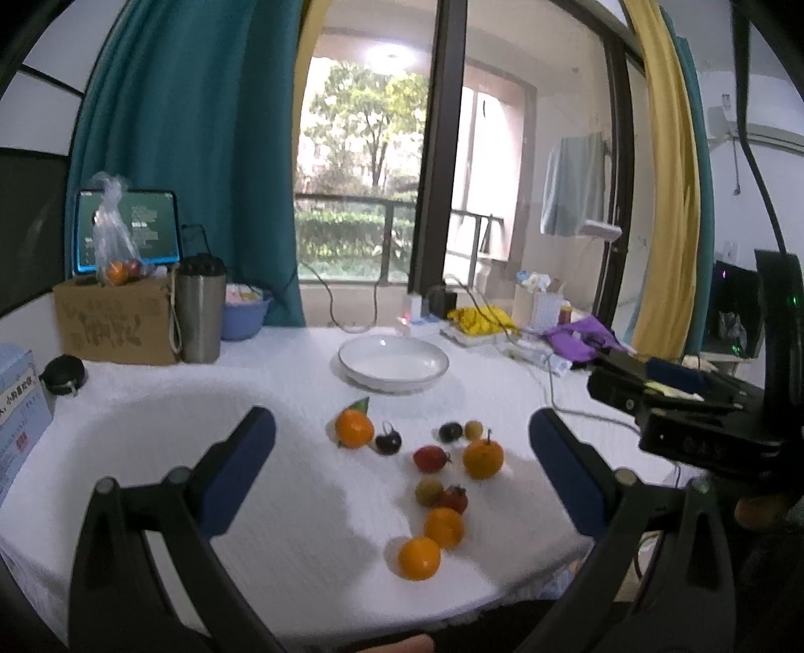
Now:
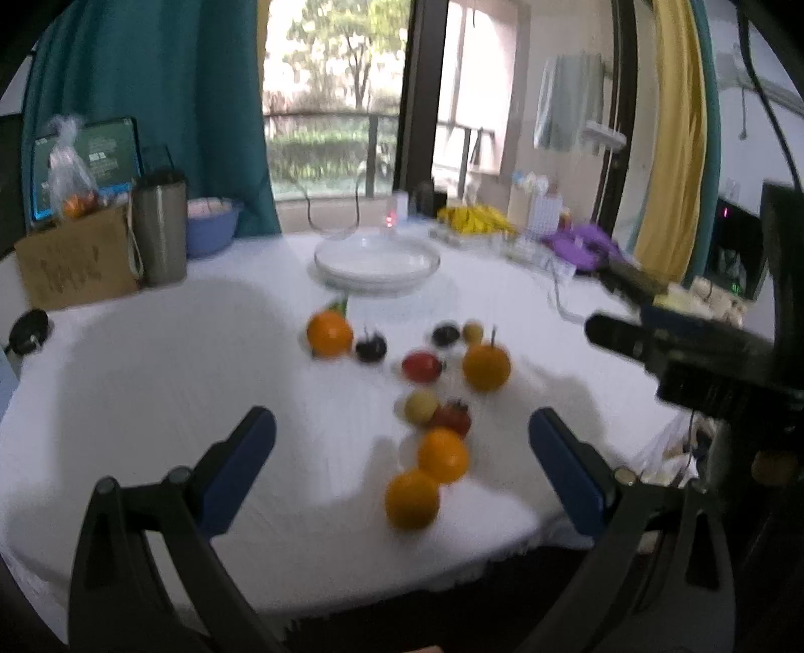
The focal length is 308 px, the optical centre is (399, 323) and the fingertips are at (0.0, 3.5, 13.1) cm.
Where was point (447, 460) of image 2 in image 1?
[448, 530]
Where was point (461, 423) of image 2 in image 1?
[459, 503]
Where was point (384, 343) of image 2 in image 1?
[399, 438]
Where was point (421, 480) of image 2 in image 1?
[426, 543]
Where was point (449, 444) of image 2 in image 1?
[450, 518]
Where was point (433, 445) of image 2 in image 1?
[437, 519]
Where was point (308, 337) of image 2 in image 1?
[335, 429]
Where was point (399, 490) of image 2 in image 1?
[409, 551]
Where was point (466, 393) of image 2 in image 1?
[465, 480]
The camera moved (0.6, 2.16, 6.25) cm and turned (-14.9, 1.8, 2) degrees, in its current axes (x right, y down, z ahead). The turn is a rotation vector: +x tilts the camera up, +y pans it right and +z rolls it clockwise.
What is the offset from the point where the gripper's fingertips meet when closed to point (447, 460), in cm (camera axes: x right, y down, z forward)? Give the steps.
Match in image 1: (448, 530)
Lens distortion: too large to triangulate
Depth by eye: about 16.9 cm
Right of the camera: about 2.9 cm
Down from the camera: about 8.1 cm
From the fingertips = (right, down, depth) - fingertips = (2.9, 8.1, 16.9) - (0.0, 3.5, 13.1) = (2.9, 4.6, 3.8) cm
Would closing now pinch that exact spot? no
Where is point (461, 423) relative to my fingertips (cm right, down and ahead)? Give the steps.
Match in image 1: (459, 503)
Lens distortion: too large to triangulate
Depth by eye: about 19.9 cm
Right of the camera: about 4.2 cm
Down from the camera: about 6.8 cm
From the fingertips = (right, down, depth) - fingertips = (4.2, 6.8, 19.9) - (0.0, 3.5, 13.1) = (4.2, 3.3, 6.8) cm
Would closing now pinch that exact spot? no
